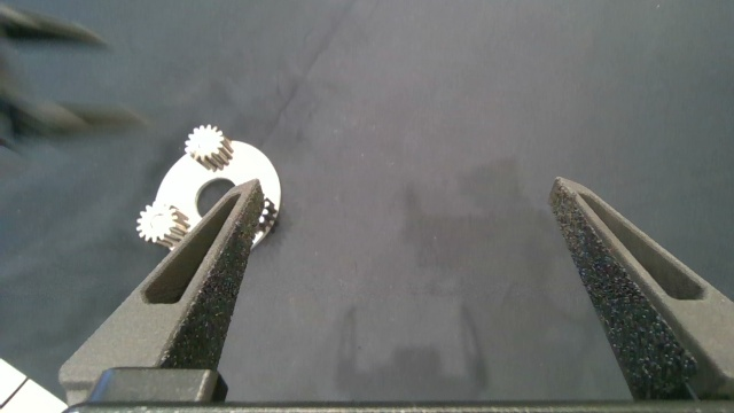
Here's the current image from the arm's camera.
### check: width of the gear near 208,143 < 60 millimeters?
Yes

